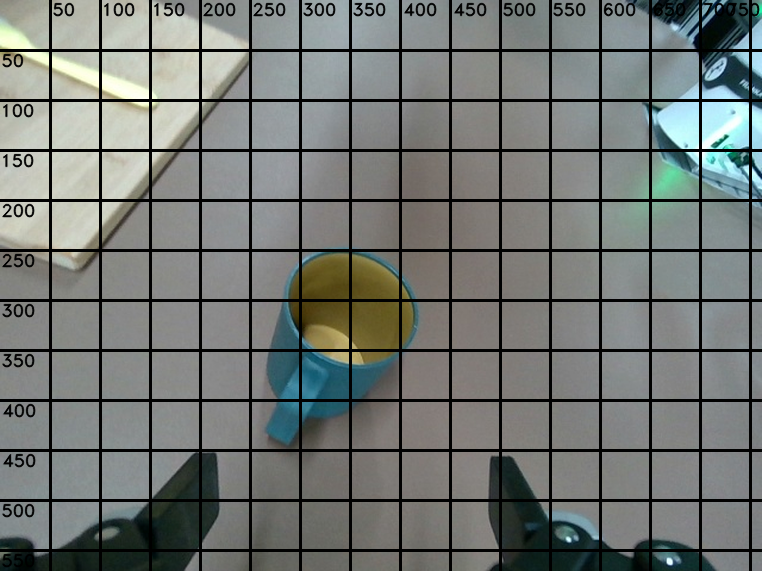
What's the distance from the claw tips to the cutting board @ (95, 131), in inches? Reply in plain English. The gap from the gripper tips to the cutting board @ (95, 131) is around 14.2 inches.
